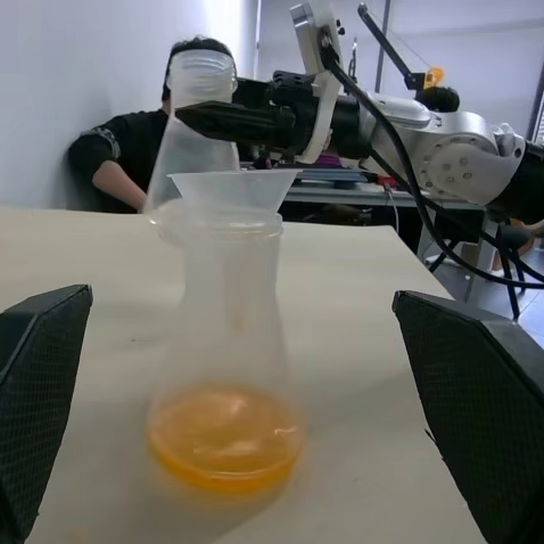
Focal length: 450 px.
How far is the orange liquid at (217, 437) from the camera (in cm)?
24.3
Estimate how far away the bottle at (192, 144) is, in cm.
32.6
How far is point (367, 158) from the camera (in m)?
0.338
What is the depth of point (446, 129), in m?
0.309
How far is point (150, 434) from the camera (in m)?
0.259
